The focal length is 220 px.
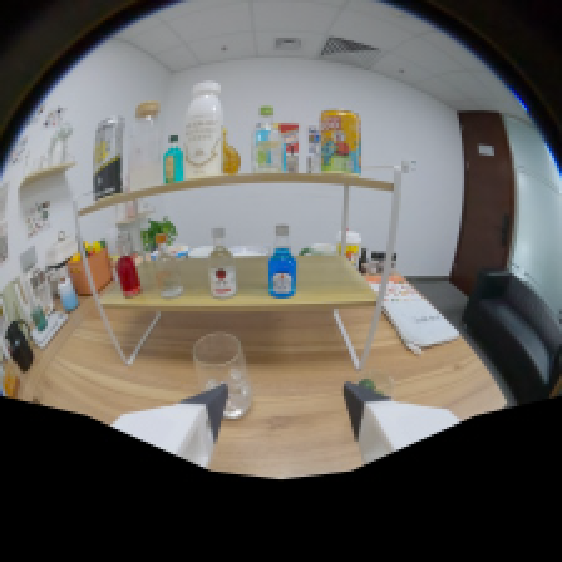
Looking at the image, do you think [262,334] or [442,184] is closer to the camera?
[262,334]

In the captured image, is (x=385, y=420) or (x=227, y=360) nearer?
(x=385, y=420)

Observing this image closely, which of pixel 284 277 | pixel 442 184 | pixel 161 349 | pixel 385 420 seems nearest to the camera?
pixel 385 420

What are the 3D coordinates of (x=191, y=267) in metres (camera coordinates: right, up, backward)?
(-0.183, 0.032, -0.424)

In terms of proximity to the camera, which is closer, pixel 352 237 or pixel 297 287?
pixel 297 287

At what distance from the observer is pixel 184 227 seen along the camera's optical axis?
2.026m

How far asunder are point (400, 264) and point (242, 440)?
2.572 m

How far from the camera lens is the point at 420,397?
29.5 centimetres

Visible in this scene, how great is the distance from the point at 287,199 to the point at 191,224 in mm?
975

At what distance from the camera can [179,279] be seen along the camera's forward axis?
0.314m

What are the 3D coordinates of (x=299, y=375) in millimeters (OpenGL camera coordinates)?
(34, -170, -376)

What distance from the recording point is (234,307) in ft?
0.978

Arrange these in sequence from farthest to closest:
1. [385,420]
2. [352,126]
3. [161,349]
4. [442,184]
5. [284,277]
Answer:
[442,184]
[161,349]
[284,277]
[352,126]
[385,420]

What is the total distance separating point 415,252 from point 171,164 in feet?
8.702

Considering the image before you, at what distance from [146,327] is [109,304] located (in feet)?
0.704

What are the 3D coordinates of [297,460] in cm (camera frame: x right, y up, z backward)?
(2.2, -24.4, -22.5)

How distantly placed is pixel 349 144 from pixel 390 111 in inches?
93.01

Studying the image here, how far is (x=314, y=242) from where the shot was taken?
7.113ft

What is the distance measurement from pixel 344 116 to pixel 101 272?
0.917 m

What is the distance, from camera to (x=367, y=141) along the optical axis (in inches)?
67.52

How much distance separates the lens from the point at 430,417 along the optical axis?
61 millimetres

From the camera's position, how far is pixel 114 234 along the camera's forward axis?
0.647 meters

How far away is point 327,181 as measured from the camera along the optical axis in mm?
229
